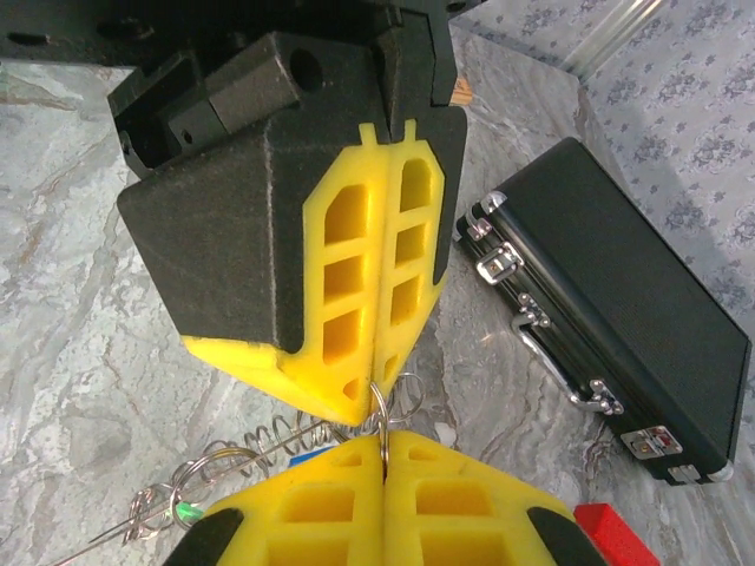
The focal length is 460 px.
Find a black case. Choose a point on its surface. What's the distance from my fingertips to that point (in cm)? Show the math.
Where the fingertips would meet: at (384, 457), depth ≈ 9.3 cm
Black case: at (638, 344), depth ≈ 37.7 cm
Ahead = object depth - fingertip depth = 37.7 - 9.3 = 28.4 cm
Right of the fingertips ≈ 21.3 cm
Down from the fingertips ≈ 1.5 cm
Distance = √(ahead² + right² + down²) = √(28.4² + 21.3² + 1.5²) = 35.5 cm
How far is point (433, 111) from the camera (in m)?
0.087
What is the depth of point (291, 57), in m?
0.066
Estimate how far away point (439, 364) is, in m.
0.361
